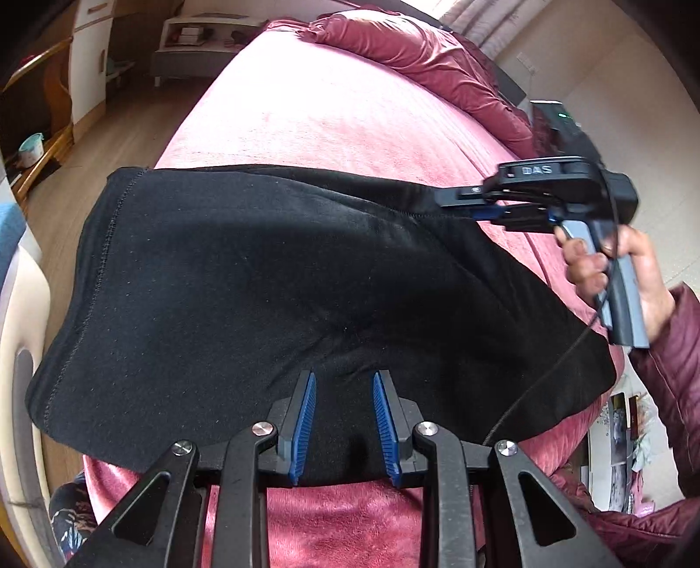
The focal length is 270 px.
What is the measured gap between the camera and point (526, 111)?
1.382 m

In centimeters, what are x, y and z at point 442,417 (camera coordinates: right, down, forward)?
(7.3, 8.4, 17.7)

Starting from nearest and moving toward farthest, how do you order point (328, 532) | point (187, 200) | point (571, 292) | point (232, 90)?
point (328, 532), point (187, 200), point (232, 90), point (571, 292)

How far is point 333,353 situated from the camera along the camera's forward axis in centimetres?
16.5

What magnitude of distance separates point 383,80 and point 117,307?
2.671 ft

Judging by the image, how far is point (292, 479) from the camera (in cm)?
6.6

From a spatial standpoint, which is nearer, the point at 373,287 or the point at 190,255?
the point at 190,255

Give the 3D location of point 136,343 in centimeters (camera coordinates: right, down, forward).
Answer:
(-11.4, 2.1, 11.5)

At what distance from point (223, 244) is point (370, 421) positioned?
0.475ft

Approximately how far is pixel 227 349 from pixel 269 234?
0.261 feet

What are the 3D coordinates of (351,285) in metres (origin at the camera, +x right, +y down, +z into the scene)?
(0.006, -0.013, 0.184)

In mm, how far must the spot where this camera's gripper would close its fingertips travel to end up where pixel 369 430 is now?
52

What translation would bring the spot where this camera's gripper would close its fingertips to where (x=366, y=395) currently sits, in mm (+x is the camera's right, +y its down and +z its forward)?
(14, 23, 32)

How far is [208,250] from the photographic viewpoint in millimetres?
151

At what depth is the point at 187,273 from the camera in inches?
5.57

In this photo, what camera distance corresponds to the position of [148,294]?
0.416 ft

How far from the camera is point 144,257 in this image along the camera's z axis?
133mm

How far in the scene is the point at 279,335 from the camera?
0.154 m

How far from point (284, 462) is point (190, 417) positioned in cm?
7.9

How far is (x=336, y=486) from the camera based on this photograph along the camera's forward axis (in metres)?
0.139

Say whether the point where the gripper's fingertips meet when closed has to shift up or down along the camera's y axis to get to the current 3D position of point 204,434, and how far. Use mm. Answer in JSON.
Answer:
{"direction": "down", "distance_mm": 33}

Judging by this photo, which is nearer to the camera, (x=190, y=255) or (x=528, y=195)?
(x=190, y=255)

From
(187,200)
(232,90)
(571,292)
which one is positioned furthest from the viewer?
(571,292)

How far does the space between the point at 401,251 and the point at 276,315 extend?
0.376ft

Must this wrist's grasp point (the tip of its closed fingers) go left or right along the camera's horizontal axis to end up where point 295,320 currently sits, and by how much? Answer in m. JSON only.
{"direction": "left", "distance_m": 0.029}

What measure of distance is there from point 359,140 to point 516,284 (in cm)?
27.6
